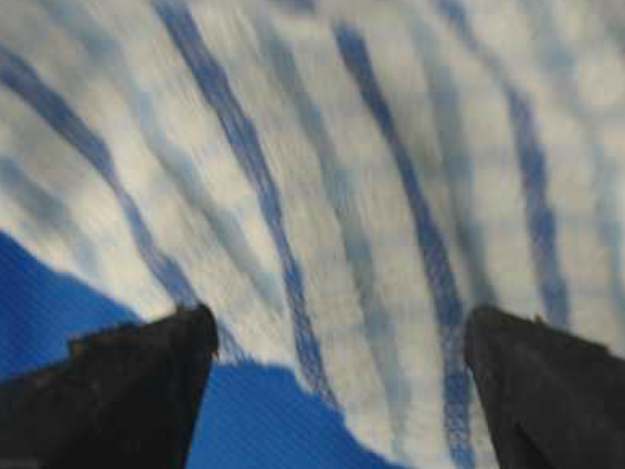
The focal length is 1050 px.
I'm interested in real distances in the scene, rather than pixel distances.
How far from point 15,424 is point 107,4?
0.113 metres

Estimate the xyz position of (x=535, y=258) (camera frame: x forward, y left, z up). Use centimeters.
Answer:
(19.1, -4.1, -0.4)

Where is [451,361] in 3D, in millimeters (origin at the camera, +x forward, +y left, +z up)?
(185, -25, -23)

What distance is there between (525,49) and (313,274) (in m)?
0.055

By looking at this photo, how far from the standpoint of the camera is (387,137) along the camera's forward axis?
19.0 centimetres

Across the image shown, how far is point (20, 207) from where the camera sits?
0.633ft

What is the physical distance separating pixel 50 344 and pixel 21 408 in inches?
4.06

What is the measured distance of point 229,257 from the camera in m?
0.191

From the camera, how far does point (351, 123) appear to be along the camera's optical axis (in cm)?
19.0

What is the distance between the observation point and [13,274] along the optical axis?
20.0 cm

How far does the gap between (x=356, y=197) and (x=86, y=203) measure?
5.0 centimetres

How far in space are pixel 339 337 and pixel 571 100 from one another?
0.195 ft

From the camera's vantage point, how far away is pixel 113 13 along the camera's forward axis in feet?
0.621

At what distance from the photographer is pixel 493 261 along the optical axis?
191mm

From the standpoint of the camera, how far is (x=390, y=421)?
18.7cm

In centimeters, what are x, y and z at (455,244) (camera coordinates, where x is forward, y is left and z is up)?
(19.0, -2.6, -0.2)

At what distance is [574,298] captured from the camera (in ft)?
0.624
